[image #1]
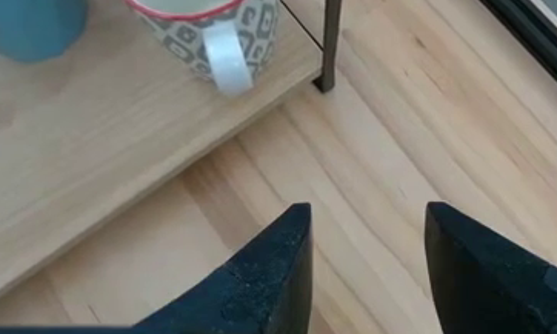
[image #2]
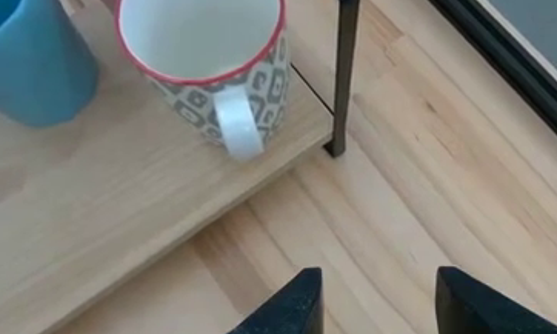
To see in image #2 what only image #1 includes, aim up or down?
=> Down
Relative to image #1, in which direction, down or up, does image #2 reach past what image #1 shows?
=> Up
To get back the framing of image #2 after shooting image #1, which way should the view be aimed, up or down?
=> Up
